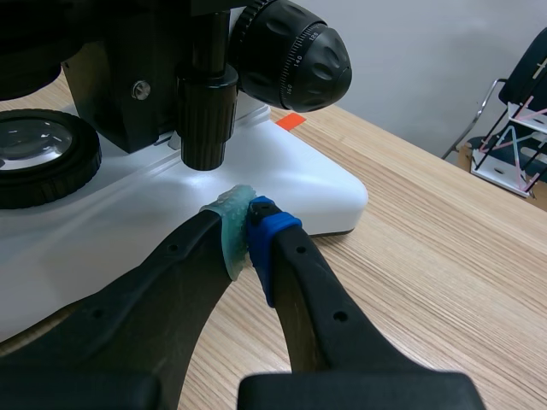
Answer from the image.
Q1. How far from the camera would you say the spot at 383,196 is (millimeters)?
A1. 322 mm

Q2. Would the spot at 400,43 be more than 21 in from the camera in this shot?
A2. yes

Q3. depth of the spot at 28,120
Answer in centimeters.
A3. 16.8 cm

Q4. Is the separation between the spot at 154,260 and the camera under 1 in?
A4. no

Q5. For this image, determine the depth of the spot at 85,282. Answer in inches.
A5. 6.8 in

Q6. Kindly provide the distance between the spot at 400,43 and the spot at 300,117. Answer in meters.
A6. 0.873 m

